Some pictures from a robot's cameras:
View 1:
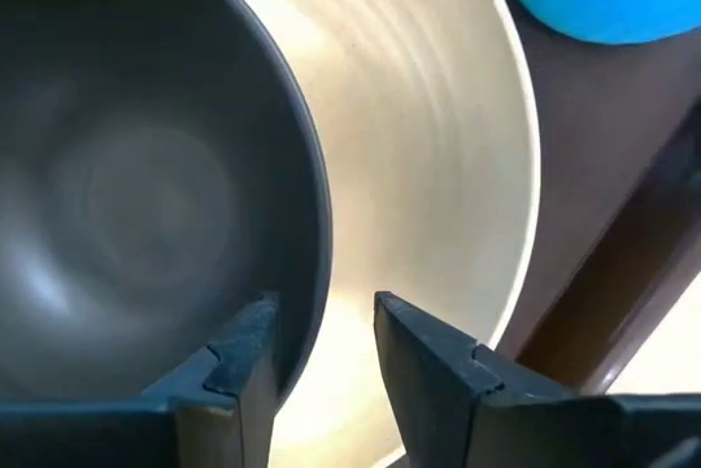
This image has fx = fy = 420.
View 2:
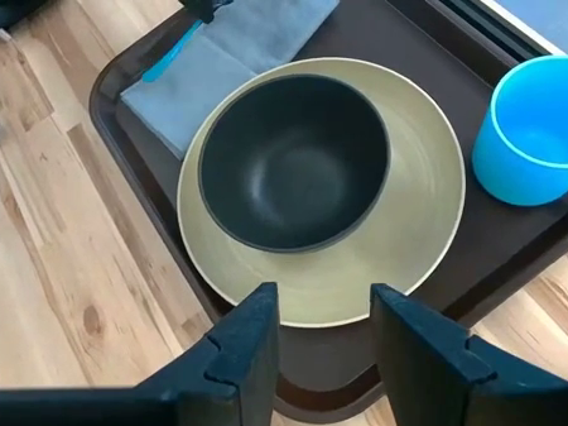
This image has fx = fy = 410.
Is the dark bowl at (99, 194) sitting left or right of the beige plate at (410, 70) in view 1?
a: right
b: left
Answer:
b
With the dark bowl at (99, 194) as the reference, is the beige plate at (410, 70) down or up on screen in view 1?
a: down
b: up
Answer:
b
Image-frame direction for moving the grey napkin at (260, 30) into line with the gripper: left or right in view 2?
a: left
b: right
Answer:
b
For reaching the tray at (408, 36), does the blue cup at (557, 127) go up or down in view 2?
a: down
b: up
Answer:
b
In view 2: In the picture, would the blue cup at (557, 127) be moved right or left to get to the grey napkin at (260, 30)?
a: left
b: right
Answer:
a
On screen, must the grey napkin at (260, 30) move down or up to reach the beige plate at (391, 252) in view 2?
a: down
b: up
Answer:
a
